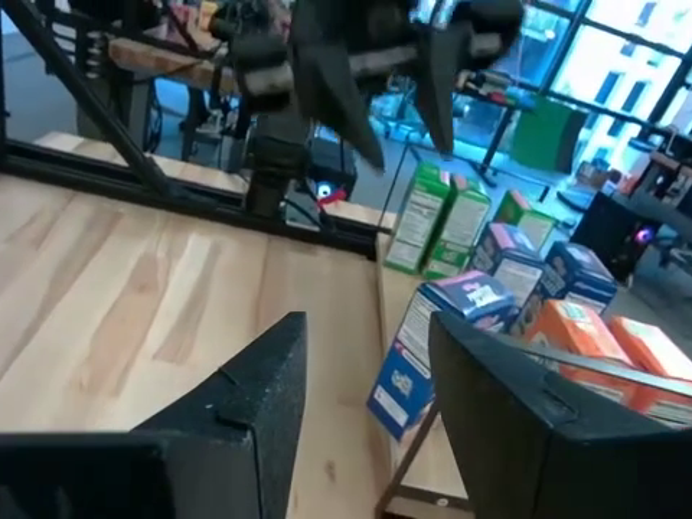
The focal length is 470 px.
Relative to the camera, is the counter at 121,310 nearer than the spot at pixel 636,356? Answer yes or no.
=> no
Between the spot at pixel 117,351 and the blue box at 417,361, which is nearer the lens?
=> blue box at 417,361
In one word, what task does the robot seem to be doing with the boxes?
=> Packing
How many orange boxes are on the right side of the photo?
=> There are two orange boxes.
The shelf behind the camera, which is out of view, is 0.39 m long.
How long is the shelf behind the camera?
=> 0.39 m
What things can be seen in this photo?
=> In view are a wooden tabletop, green, blue and orange boxes, black gripper fingers, a second robot gripper, black metal framing and large windows.
